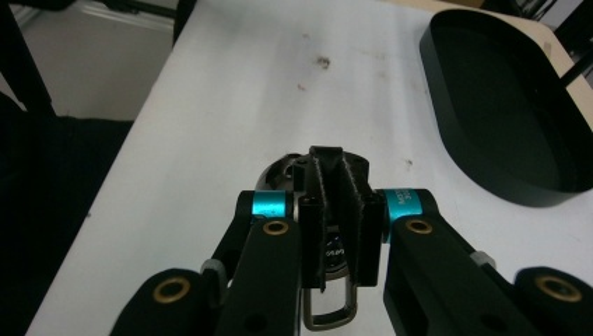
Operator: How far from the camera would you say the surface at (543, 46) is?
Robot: I'd estimate 507 millimetres.
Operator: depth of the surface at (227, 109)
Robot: The depth is 296 millimetres.
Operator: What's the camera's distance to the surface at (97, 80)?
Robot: It's roughly 1126 millimetres from the lens.
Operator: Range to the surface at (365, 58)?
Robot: About 378 millimetres.
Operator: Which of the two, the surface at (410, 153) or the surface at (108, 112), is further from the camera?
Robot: The surface at (108, 112) is further.
